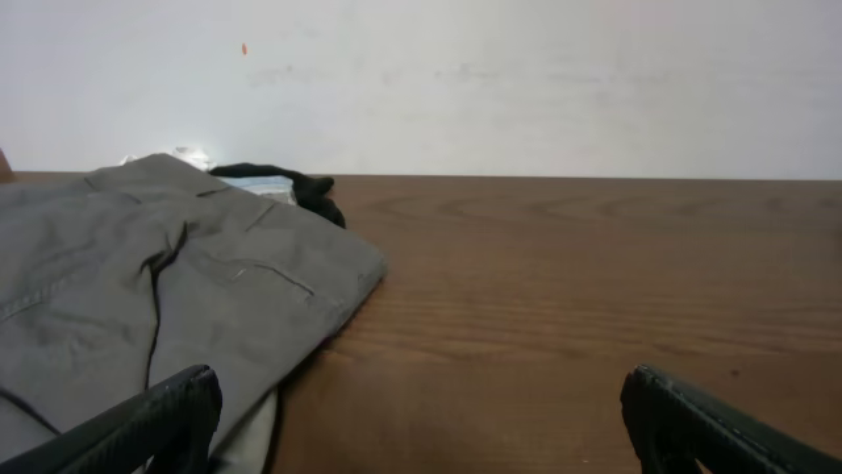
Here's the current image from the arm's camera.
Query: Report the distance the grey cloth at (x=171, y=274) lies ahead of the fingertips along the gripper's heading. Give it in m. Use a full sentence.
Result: Along where the gripper points, the separation between its tips and the grey cloth at (x=171, y=274) is 0.222m.
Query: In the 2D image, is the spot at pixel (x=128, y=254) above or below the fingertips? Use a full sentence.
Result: In the 2D image, the spot at pixel (x=128, y=254) is above the fingertips.
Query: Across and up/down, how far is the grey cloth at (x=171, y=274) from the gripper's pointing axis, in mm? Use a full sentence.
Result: In gripper coordinates, pointing the fingers straight at the grey cloth at (x=171, y=274) calls for a shift of 204mm to the left and 105mm down.
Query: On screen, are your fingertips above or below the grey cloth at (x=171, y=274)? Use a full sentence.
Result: The fingertips appear below the grey cloth at (x=171, y=274) in the picture.
